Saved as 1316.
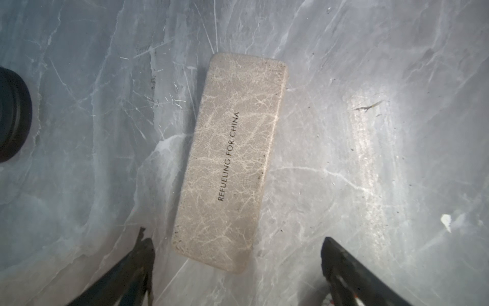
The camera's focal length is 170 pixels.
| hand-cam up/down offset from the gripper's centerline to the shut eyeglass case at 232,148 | 28 mm up |
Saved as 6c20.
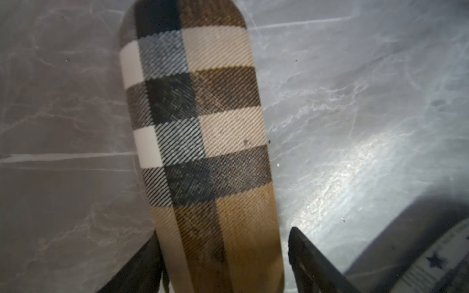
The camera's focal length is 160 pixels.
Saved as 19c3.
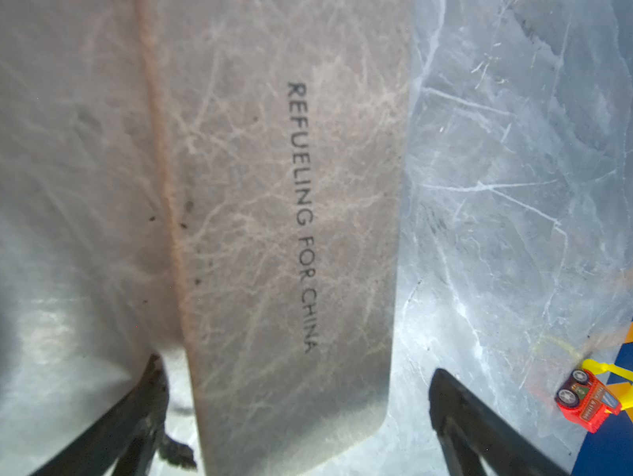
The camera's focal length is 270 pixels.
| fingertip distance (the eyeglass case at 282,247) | 53 mm |
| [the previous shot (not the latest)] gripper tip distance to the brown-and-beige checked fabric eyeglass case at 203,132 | 63 mm |
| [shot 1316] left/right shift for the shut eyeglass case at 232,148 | 6 mm left |
